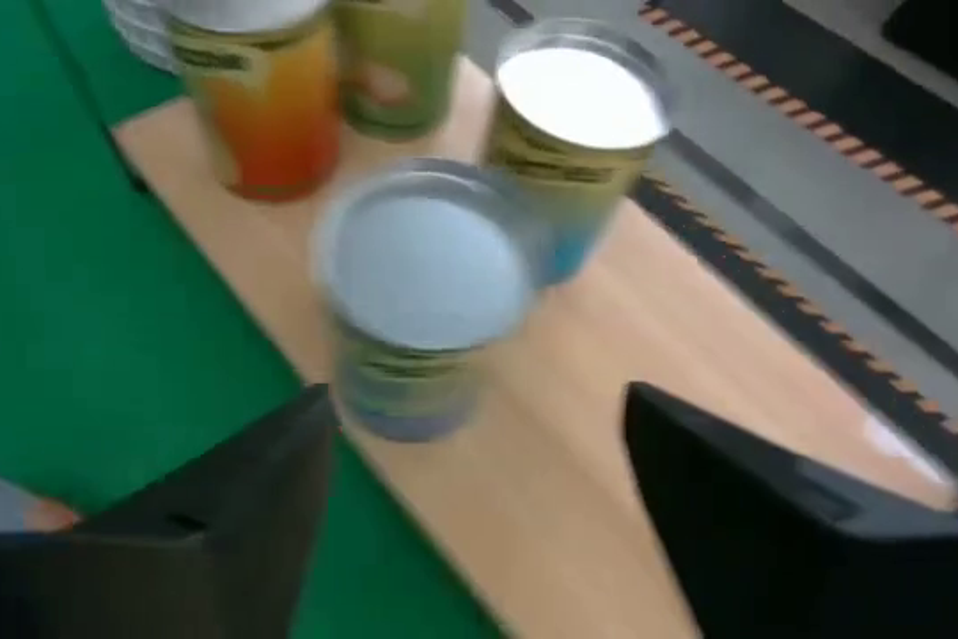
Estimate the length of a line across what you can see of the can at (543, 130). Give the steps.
Actual span ≈ 5.9 cm
Opposite edges: (497, 101), (630, 186)
Span in pixels = sqrt((630 - 497)^2 + (186 - 101)^2) = 158 px
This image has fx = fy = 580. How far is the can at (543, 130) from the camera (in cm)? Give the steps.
Distance = focal length * actual span / span in pixels = 580 * 5.9 / 158 = 21.7 cm
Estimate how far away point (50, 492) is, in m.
0.252
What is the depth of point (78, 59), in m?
0.363
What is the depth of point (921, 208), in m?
1.574
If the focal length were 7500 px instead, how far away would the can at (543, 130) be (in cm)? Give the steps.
Distance = focal length * actual span / span in pixels = 7500 * 5.9 / 158 = 280.1 cm
